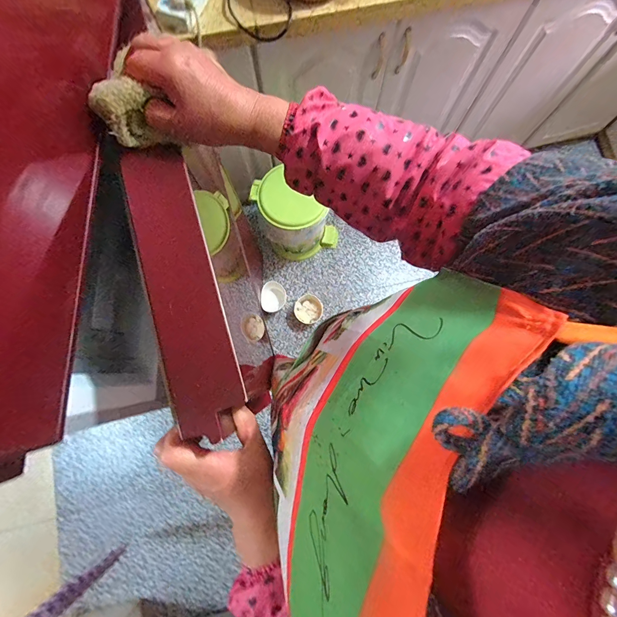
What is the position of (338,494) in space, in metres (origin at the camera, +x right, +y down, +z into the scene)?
(0.018, 0.110, 0.186)

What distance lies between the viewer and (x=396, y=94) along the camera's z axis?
1011 millimetres

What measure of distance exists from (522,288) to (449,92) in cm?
122.8

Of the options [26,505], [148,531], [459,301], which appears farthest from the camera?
[26,505]

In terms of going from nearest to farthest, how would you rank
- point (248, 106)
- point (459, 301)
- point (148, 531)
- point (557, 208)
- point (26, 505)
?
1. point (557, 208)
2. point (459, 301)
3. point (248, 106)
4. point (148, 531)
5. point (26, 505)

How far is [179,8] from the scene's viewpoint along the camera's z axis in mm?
659

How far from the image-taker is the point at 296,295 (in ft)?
4.759

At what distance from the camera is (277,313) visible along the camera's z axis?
55.69 inches

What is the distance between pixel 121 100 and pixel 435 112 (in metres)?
1.229

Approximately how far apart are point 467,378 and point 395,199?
213mm

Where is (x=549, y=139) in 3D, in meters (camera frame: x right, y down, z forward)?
(1.244, -0.872, 1.623)

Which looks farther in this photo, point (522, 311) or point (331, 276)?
point (331, 276)

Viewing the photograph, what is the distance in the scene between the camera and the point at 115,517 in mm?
1315

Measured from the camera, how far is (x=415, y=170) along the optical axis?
0.999 ft

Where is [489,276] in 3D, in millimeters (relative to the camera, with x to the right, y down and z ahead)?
(112, -20, 195)

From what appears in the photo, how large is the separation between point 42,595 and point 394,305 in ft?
6.857

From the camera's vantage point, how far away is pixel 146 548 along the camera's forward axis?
50.64 inches

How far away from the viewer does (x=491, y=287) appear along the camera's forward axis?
0.622ft

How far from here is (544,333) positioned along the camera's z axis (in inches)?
6.13

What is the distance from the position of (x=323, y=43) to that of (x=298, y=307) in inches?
35.72

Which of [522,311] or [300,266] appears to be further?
[300,266]

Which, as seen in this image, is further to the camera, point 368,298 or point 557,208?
point 368,298

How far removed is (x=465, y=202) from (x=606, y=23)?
4.331 ft
